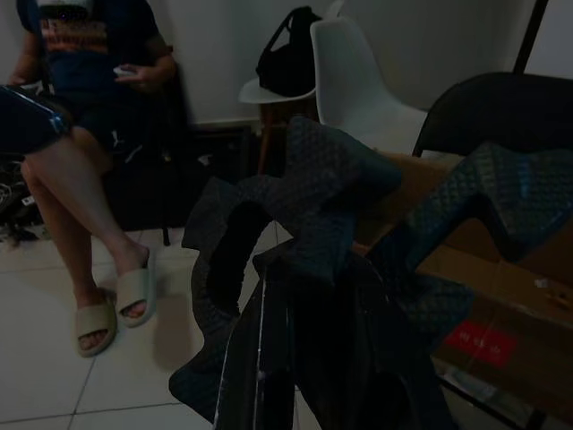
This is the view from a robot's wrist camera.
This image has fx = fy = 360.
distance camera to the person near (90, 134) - 38.6 in
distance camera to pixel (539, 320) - 15.2 in
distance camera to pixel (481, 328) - 17.2 in
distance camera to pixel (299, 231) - 3.5 in
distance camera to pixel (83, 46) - 42.6 in
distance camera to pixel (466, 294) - 3.8 in
